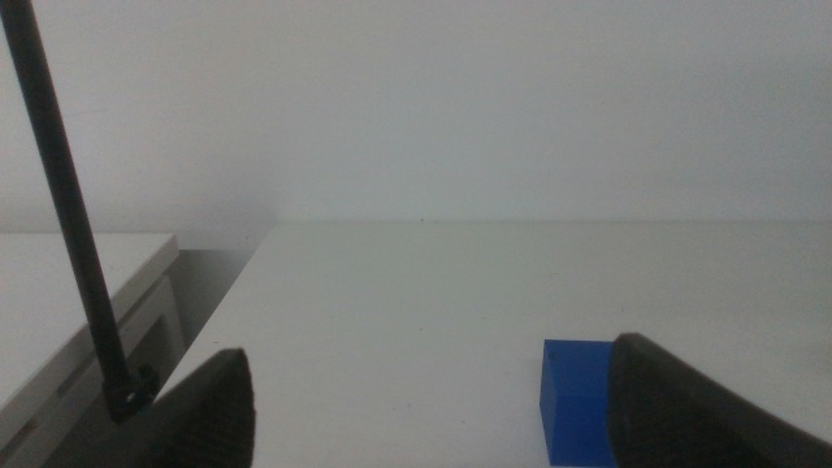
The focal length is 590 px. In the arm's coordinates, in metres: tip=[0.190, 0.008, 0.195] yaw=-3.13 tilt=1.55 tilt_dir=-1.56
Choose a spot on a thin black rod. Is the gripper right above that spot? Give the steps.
Thin black rod: at (72, 222)
Going straight down, the gripper lands: below the picture
Gap right in the picture ≈ -0.259 m
Gap up in the picture ≈ 0.312 m
Picture right, in the arm's axes = (cos(yaw), sin(yaw)) = (cos(-3.13), sin(-3.13)) = (-1.000, -0.012)
Picture up, in the arm's axes = (-sin(yaw), cos(yaw)) = (0.012, -1.000)
Move = gap right · picture right + gap up · picture up = -0.259 · (-1.000, -0.012) + 0.312 · (0.012, -1.000) = (0.263, -0.309) m
Goal = tip + move = (0.190, 0.008) + (0.263, -0.309) = (0.453, -0.301) m
Distance to move = √(0.263² + (-0.309)²) = 0.406 m
Lined up (within 0.02 m)? 0.406 ≥ 0.02, so no
